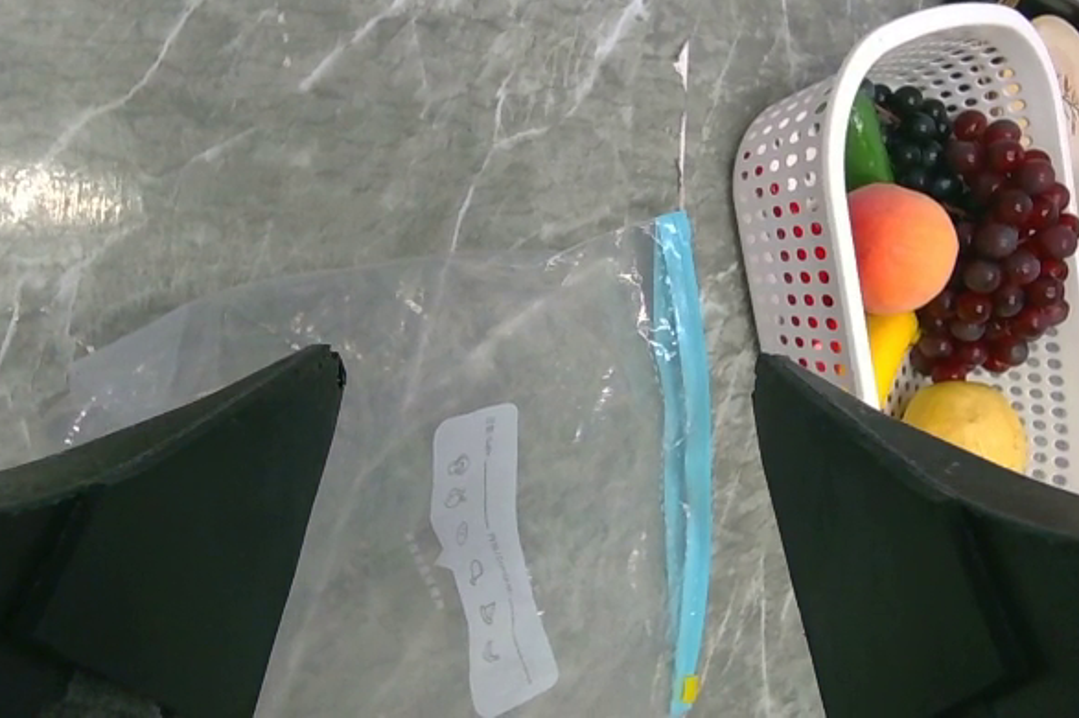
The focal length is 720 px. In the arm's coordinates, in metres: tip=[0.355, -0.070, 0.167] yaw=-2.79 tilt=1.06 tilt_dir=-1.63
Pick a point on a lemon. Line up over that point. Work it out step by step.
Lemon: at (971, 415)
Spot straight below the gripper: (329, 340)
Error right in the image ~ 0.361 m
Error up in the image ~ -0.047 m
Image right, in the arm's axes = (cos(yaw), sin(yaw)) = (cos(-2.79), sin(-2.79)) = (-0.939, -0.344)
Image up, in the arm's axes = (-sin(yaw), cos(yaw)) = (0.344, -0.939)
Move = error right * image right + error up * image up = 0.361 * (-0.939, -0.344) + (-0.047) * (0.344, -0.939) = (-0.355, -0.080) m
New position = tip + move = (0.355, -0.070) + (-0.355, -0.080) = (0.000, -0.150) m
Distance to move = sqrt((-0.355)**2 + (-0.080)**2) = 0.364 m
Already lined up (within 0.02 m)? 0.364 >= 0.02, so no
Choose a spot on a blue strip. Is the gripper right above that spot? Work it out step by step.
Blue strip: at (680, 339)
Spot straight below the gripper: (329, 340)
Error right in the image ~ 0.158 m
Error up in the image ~ 0.000 m
Image right, in the arm's axes = (cos(yaw), sin(yaw)) = (cos(-2.79), sin(-2.79)) = (-0.939, -0.344)
Image up, in the arm's axes = (-sin(yaw), cos(yaw)) = (0.344, -0.939)
Move = error right * image right + error up * image up = 0.158 * (-0.939, -0.344) + 0.000 * (0.344, -0.939) = (-0.148, -0.054) m
New position = tip + move = (0.355, -0.070) + (-0.148, -0.054) = (0.207, -0.124) m
Distance to move = sqrt((-0.148)**2 + (-0.054)**2) = 0.158 m
Lined up (within 0.02 m)? 0.158 >= 0.02, so no
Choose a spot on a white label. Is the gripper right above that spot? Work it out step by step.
White label: at (475, 446)
Spot straight below the gripper: (329, 340)
Error right in the image ~ 0.059 m
Error up in the image ~ -0.044 m
Image right, in the arm's axes = (cos(yaw), sin(yaw)) = (cos(-2.79), sin(-2.79)) = (-0.939, -0.344)
Image up, in the arm's axes = (-sin(yaw), cos(yaw)) = (0.344, -0.939)
Move = error right * image right + error up * image up = 0.059 * (-0.939, -0.344) + (-0.044) * (0.344, -0.939) = (-0.071, 0.021) m
New position = tip + move = (0.355, -0.070) + (-0.071, 0.021) = (0.284, -0.049) m
Distance to move = sqrt((-0.071)**2 + 0.021**2) = 0.074 m
Lined up (within 0.02 m)? 0.074 >= 0.02, so no
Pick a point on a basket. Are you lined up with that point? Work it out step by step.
Basket: at (978, 56)
Spot straight below the gripper: (329, 340)
Error right in the image ~ 0.356 m
Error up in the image ~ 0.168 m
Image right, in the arm's axes = (cos(yaw), sin(yaw)) = (cos(-2.79), sin(-2.79)) = (-0.939, -0.344)
Image up, in the arm's axes = (-sin(yaw), cos(yaw)) = (0.344, -0.939)
Move = error right * image right + error up * image up = 0.356 * (-0.939, -0.344) + 0.168 * (0.344, -0.939) = (-0.276, -0.280) m
New position = tip + move = (0.355, -0.070) + (-0.276, -0.280) = (0.079, -0.350) m
Distance to move = sqrt((-0.276)**2 + (-0.280)**2) = 0.393 m
Lined up (within 0.02 m)? 0.393 >= 0.02, so no
